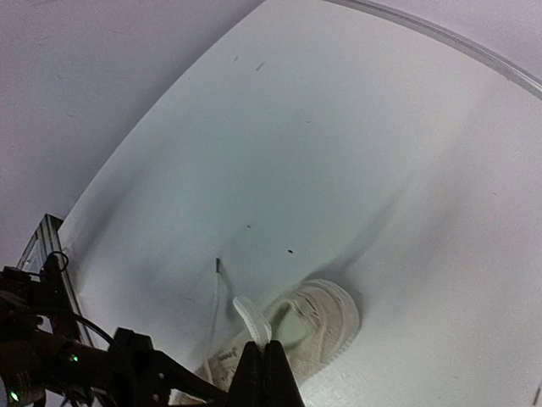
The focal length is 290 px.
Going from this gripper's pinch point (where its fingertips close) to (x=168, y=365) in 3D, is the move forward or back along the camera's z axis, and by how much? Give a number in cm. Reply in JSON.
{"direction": "forward", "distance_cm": 11.9}

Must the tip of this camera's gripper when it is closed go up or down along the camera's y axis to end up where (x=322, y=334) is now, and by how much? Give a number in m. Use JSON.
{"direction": "down", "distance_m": 0.049}

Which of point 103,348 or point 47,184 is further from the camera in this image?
point 47,184

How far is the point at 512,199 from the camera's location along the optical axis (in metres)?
0.229

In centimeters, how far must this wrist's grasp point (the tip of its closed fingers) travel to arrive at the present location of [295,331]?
12.3

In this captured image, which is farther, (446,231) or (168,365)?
(446,231)

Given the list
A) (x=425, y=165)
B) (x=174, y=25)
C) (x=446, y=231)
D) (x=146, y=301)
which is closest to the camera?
(x=446, y=231)

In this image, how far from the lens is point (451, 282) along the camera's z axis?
0.235 metres

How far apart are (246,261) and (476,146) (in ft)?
0.973

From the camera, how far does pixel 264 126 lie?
1.269 ft

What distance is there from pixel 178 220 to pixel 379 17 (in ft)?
1.454

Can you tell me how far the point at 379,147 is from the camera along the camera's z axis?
1.022 ft

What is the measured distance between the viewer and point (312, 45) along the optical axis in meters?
0.407

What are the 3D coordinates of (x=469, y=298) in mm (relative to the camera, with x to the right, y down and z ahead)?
(196, 91, 222)

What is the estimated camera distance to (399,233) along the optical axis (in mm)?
273

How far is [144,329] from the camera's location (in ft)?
1.164

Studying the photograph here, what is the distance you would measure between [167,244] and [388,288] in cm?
28.5

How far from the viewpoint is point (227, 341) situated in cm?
30.5

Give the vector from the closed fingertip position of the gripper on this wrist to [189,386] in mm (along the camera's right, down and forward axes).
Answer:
(-66, 103, 115)

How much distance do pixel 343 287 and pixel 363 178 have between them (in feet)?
0.389

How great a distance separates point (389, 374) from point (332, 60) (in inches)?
15.76

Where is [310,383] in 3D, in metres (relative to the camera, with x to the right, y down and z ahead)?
(0.012, 0.047, 0.066)

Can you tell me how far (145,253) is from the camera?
15.61 inches

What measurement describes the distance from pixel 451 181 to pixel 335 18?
13.01 inches

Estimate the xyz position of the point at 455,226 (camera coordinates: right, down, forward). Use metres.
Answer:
(0.191, 0.023, 0.250)

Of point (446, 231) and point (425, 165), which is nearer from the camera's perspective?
point (446, 231)

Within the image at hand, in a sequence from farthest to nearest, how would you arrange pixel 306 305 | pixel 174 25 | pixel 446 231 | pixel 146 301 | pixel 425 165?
pixel 174 25 > pixel 146 301 > pixel 425 165 > pixel 446 231 > pixel 306 305
